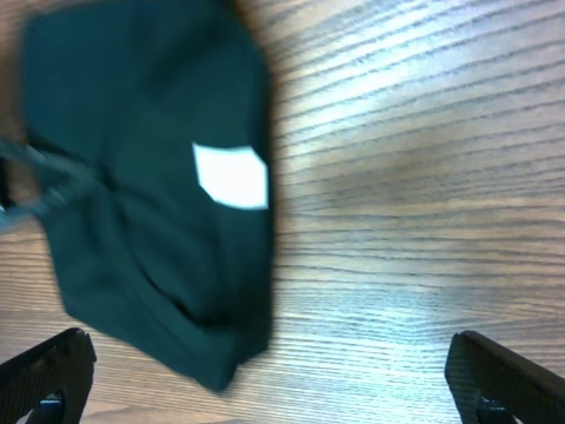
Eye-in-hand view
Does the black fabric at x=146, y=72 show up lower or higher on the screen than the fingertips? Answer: In the photo, the black fabric at x=146, y=72 appears higher than the fingertips.
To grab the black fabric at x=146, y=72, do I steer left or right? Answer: Left, judging by the image.
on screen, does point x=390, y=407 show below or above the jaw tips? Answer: In the shot, point x=390, y=407 is below the jaw tips.
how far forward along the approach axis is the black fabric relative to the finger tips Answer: 7.6 inches from the fingertips.
